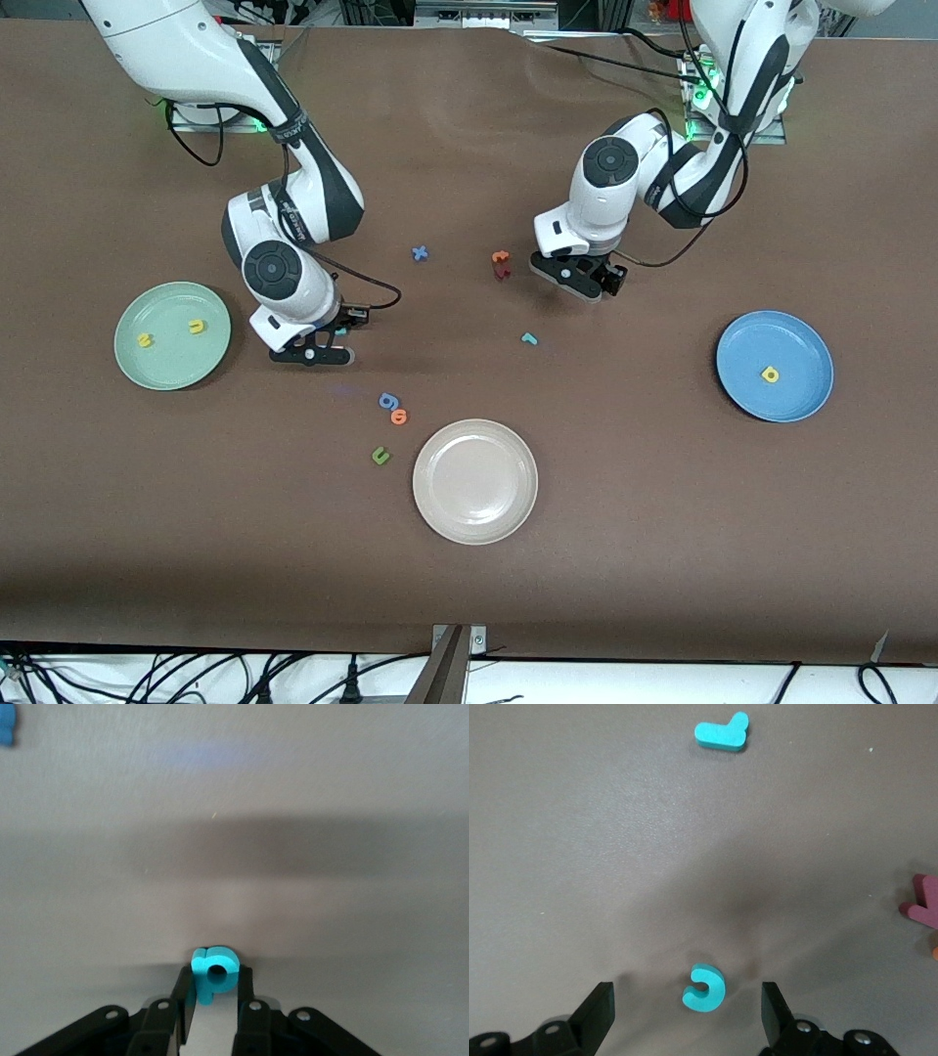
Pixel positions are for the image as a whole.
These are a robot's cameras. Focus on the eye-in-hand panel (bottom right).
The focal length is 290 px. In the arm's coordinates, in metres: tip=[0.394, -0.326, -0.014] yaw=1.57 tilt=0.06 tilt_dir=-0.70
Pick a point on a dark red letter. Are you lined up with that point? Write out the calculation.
Dark red letter: at (926, 906)
Going straight down, the gripper lands at: (688, 990)
Offset right in the image ≈ 0.126 m
Offset up in the image ≈ 0.050 m
Image right, in the arm's axes = (cos(yaw), sin(yaw)) = (cos(1.57), sin(1.57)) = (0.001, 1.000)
Image up, in the arm's axes = (-sin(yaw), cos(yaw)) = (-1.000, 0.001)
Move = offset right × image right + offset up × image up = 0.126 × (0.001, 1.000) + 0.050 × (-1.000, 0.001) = (-0.050, 0.126) m
Target = tip + move = (0.394, -0.326) + (-0.050, 0.126) = (0.344, -0.200) m
Length of the move = √((-0.050)² + 0.126²) = 0.136 m
Lined up (within 0.02 m)? 0.136 ≥ 0.02, so no
